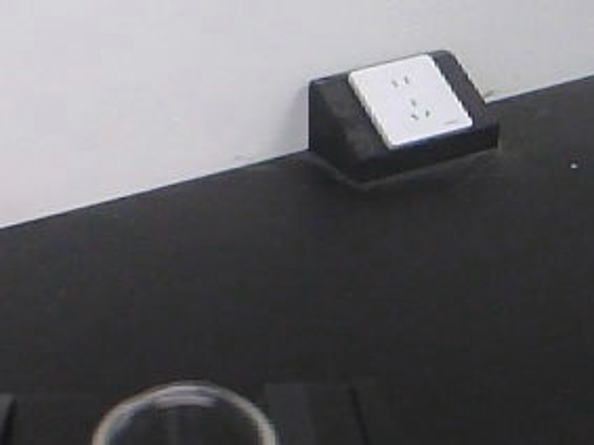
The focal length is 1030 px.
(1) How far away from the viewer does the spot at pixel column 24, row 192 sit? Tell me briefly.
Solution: Somewhere near 83.9 cm.
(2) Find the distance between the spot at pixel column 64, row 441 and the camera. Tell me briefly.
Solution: Approximately 10.5 cm.
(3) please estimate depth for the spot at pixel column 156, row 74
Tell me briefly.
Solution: Somewhere near 85.4 cm.
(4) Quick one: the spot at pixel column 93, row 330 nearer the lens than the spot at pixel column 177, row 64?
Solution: yes
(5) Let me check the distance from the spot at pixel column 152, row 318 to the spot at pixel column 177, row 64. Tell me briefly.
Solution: Around 24.3 cm, point to point.
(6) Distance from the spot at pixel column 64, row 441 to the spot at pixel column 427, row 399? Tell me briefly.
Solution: They're about 55.3 cm apart.
